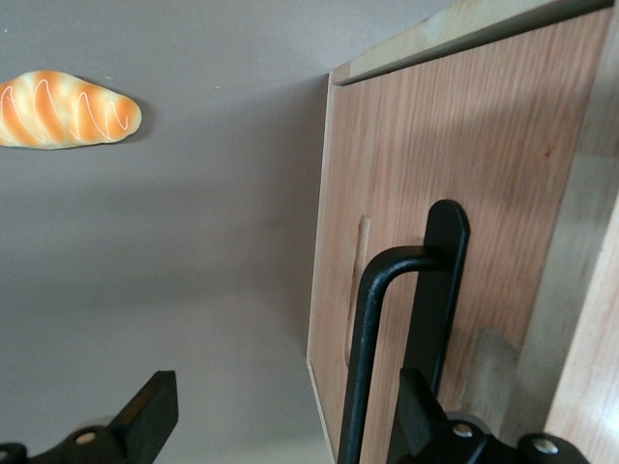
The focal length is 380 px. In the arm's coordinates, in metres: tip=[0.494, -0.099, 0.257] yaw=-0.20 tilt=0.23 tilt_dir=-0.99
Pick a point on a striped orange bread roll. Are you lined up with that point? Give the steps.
Striped orange bread roll: pixel (52, 110)
Where the gripper would land: (260, 210)
Offset right in the picture ≈ -0.166 m
Offset up in the picture ≈ 0.104 m
Picture right, in the arm's axes = (cos(yaw), sin(yaw)) = (cos(-0.20), sin(-0.20)) = (0.980, -0.199)
Picture up, in the arm's axes = (-sin(yaw), cos(yaw)) = (0.199, 0.980)
Move = offset right × picture right + offset up × picture up = -0.166 × (0.980, -0.199) + 0.104 × (0.199, 0.980) = (-0.142, 0.135) m
New position = tip + move = (0.494, -0.099) + (-0.142, 0.135) = (0.352, 0.036) m
Distance to move = √((-0.142)² + 0.135²) = 0.196 m
Lined up (within 0.02 m)? 0.196 ≥ 0.02, so no
